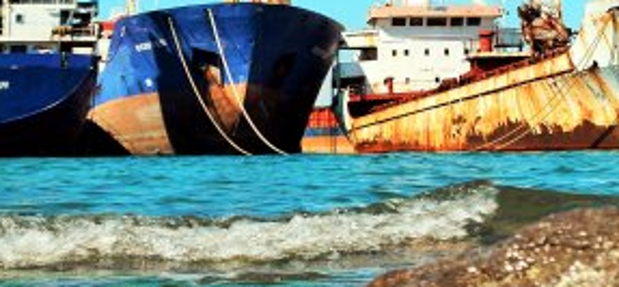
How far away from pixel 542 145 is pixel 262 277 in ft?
85.8

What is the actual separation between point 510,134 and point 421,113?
13.2 ft

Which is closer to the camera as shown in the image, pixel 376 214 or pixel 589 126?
pixel 376 214

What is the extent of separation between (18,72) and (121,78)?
3.19 m

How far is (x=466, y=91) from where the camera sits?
110 feet

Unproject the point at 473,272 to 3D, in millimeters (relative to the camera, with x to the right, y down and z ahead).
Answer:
(611, 481, 3980)

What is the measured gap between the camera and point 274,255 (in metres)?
7.29

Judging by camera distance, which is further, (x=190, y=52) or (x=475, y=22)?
(x=475, y=22)

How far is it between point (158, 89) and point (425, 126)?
8.92m

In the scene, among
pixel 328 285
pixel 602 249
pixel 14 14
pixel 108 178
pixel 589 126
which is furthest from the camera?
pixel 14 14

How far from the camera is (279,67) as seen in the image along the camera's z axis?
3218 centimetres

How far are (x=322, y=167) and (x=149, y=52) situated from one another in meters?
11.3

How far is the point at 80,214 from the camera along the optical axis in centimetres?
945

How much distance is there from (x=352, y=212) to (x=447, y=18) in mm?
33611

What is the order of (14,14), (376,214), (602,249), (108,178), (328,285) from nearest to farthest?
(602,249) < (328,285) < (376,214) < (108,178) < (14,14)

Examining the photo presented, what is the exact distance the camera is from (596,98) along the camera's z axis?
29.8 metres

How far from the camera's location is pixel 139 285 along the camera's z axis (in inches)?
241

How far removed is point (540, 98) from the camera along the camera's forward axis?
31.3 m

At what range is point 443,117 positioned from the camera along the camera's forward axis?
3435 centimetres

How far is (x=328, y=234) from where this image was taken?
8.09 meters

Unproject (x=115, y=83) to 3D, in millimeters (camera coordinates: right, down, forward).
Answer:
(-6188, -1940, 34565)

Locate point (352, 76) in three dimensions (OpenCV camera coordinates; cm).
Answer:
(181, -280, 4473)

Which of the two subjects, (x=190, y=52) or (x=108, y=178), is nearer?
(x=108, y=178)
